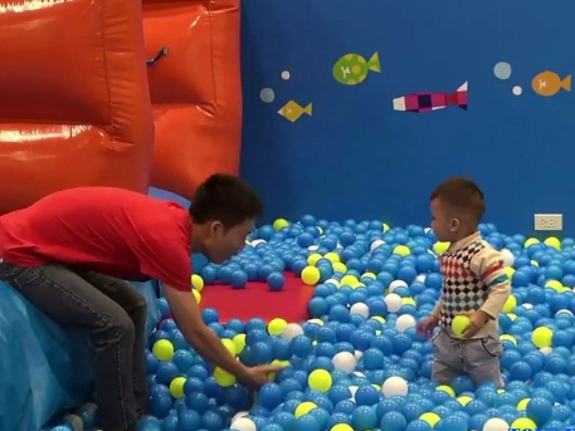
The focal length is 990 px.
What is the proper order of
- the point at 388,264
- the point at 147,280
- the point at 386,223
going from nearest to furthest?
1. the point at 147,280
2. the point at 388,264
3. the point at 386,223

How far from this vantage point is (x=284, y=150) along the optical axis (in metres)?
4.41

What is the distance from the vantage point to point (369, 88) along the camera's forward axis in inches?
167

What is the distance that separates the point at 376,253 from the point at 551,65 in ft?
3.56

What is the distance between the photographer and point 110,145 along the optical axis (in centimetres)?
289

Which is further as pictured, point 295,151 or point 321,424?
point 295,151

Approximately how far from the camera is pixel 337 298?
3.18 m

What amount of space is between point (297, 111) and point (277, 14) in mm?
428

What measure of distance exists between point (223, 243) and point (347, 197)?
2.10 m

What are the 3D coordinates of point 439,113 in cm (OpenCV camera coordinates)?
(64, -43, 416)

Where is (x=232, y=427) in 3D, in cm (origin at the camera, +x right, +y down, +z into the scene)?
(-13, 49, 229)

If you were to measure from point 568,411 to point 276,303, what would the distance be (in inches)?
50.9

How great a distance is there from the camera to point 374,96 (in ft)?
13.9

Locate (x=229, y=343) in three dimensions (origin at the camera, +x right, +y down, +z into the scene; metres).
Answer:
(-0.16, 0.36, 2.79)

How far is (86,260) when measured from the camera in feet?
7.99

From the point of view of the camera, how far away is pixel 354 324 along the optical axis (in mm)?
3002

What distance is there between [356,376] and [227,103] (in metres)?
1.72

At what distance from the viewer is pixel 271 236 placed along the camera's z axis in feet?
13.8

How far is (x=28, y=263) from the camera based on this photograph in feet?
7.87

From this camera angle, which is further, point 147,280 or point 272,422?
point 147,280

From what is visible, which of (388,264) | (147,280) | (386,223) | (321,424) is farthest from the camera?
(386,223)

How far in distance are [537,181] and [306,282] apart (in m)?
1.19

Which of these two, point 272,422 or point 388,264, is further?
point 388,264
